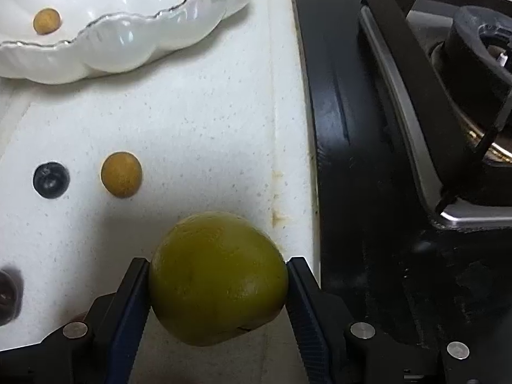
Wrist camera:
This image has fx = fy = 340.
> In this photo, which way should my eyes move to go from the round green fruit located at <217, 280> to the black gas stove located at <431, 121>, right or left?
right
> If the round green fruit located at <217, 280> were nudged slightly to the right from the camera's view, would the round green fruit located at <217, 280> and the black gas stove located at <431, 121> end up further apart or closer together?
closer together
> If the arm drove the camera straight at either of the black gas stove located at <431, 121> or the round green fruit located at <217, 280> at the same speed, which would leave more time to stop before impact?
the black gas stove
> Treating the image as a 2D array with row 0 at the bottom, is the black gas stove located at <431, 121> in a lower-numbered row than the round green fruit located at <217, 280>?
no
